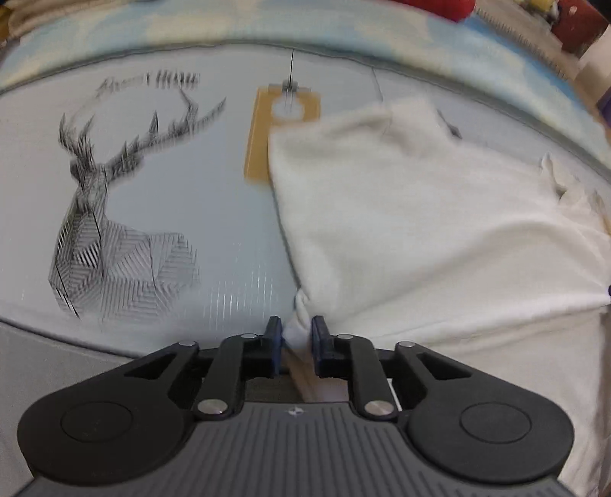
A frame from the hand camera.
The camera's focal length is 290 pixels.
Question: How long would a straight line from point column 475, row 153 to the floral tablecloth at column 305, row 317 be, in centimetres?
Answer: no floral tablecloth in view

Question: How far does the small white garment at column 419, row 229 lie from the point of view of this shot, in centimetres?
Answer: 19.0

